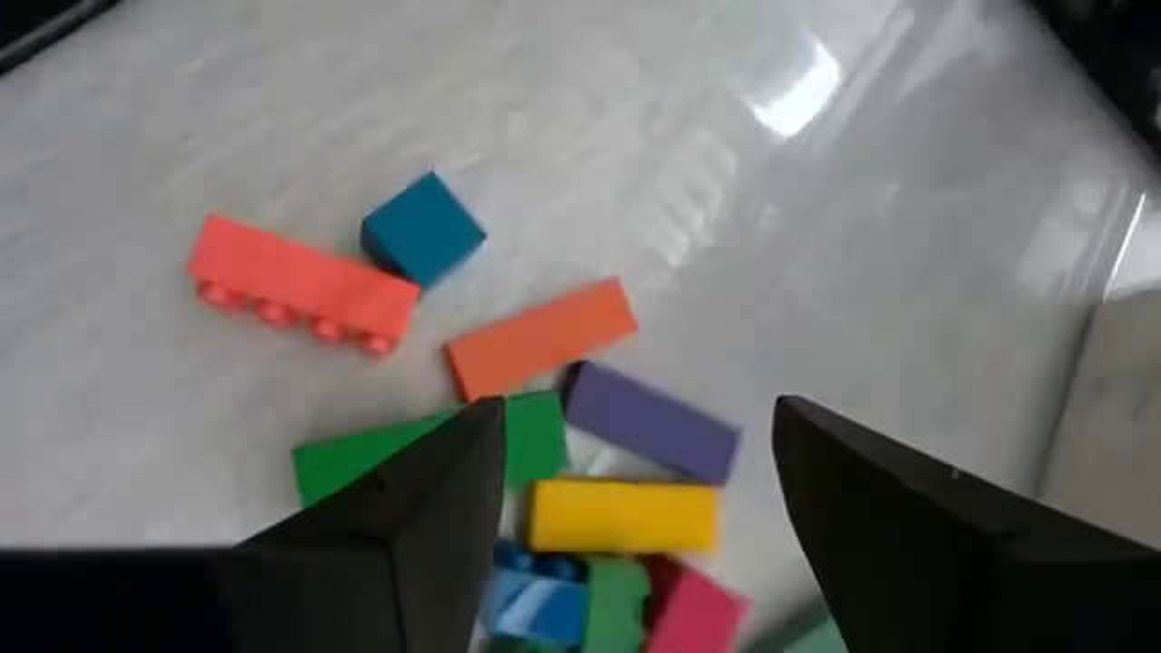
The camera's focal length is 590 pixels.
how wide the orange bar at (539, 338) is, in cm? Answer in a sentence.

The estimated width of the orange bar at (539, 338) is 2.4 centimeters.

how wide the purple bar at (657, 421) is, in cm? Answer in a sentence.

The estimated width of the purple bar at (657, 421) is 2.6 centimeters.

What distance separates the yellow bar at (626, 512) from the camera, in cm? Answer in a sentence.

The camera is separated from the yellow bar at (626, 512) by 22.0 centimeters.

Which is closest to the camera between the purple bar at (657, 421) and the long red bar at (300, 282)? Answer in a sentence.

Comparing the purple bar at (657, 421) with the long red bar at (300, 282), the nearer to the camera is the long red bar.

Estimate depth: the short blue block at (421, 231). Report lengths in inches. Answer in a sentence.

The short blue block at (421, 231) is at a depth of 7.6 inches.

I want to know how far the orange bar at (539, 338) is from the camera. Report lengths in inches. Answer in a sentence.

In camera coordinates, the orange bar at (539, 338) has a depth of 8.6 inches.

